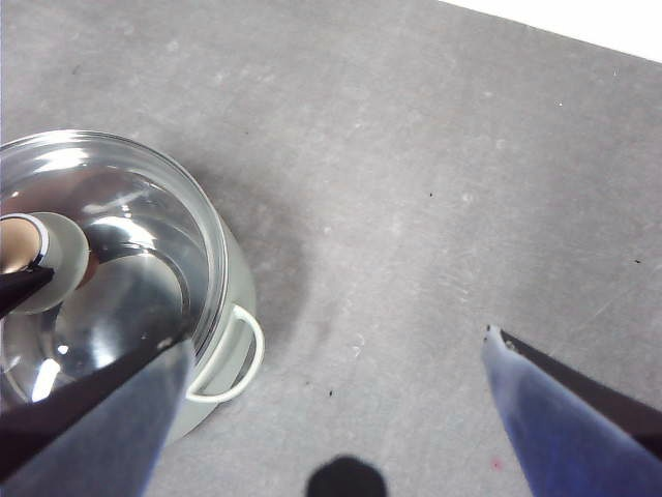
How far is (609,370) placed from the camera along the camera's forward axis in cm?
44.6

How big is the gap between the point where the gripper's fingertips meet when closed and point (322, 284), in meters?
0.344

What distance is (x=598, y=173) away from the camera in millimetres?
526

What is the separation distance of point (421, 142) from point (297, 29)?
22.6 centimetres

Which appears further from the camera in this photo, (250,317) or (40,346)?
(40,346)

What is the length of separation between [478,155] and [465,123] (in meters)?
0.045

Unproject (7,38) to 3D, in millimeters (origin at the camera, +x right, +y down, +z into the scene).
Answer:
(-424, -267, 593)

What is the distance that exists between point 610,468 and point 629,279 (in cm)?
47.1

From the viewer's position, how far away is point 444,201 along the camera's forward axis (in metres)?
0.512

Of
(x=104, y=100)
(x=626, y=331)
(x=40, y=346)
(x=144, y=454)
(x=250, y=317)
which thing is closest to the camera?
(x=144, y=454)

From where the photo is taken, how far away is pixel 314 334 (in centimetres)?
45.7

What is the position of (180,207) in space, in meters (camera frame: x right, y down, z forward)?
(-0.129, -0.032, 0.380)

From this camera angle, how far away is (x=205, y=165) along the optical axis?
20.69 inches

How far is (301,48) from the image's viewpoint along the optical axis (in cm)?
59.1

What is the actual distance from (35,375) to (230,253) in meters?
0.209

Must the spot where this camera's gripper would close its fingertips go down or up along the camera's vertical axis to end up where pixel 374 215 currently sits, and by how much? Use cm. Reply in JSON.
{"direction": "up", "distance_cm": 6.0}

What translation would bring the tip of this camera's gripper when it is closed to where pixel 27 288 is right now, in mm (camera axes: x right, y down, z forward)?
(-181, -2, 139)

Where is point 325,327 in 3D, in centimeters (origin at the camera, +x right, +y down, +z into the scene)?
(-1.4, 8.0, 46.0)

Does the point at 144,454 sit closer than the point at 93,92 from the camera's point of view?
Yes

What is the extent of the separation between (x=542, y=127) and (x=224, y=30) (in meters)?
0.412

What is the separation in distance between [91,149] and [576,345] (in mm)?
465

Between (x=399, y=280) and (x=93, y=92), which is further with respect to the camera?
(x=93, y=92)

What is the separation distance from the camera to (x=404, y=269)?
1.586 feet

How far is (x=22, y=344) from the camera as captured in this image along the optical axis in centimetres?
40.2

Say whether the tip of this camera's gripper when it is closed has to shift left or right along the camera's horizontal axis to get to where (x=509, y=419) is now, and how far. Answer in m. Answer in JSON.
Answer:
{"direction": "right", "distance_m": 0.042}

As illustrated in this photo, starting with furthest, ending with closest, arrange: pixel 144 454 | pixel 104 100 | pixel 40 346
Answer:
1. pixel 104 100
2. pixel 40 346
3. pixel 144 454

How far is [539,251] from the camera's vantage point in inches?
19.34
